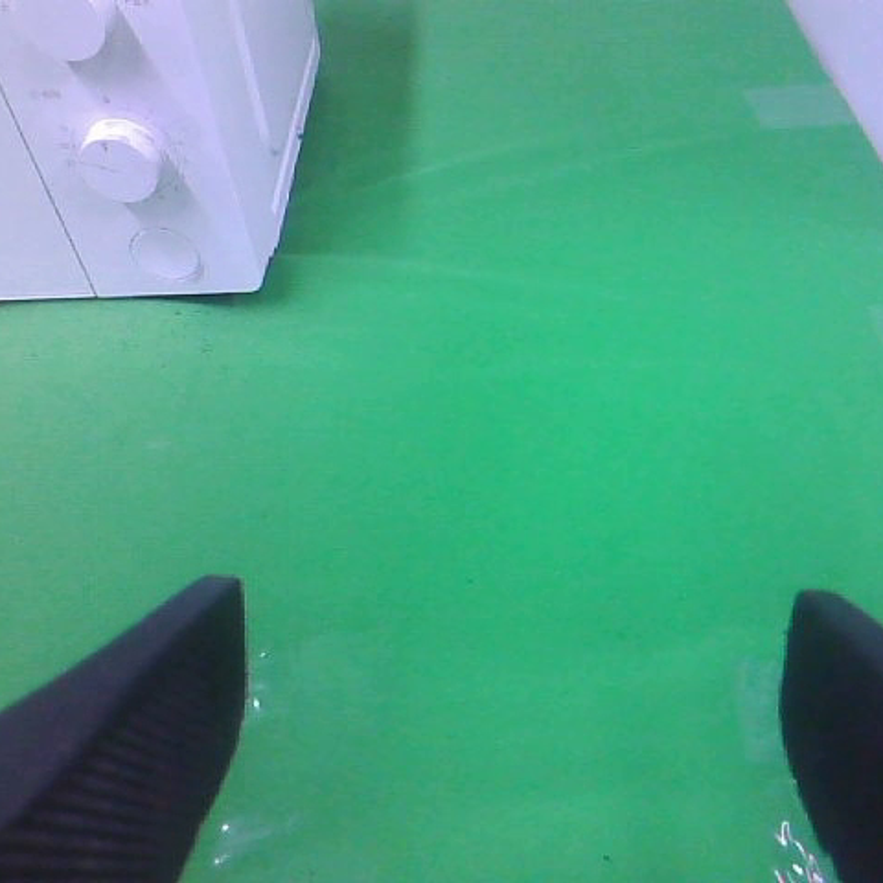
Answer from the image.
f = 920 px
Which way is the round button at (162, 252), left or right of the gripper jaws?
left
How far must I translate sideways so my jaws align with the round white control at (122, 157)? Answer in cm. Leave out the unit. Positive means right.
-18.0
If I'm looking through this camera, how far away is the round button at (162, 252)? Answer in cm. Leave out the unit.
49.2
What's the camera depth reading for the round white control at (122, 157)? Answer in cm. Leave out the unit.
43.2
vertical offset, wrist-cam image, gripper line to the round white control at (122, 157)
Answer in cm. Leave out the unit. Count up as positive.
2.8
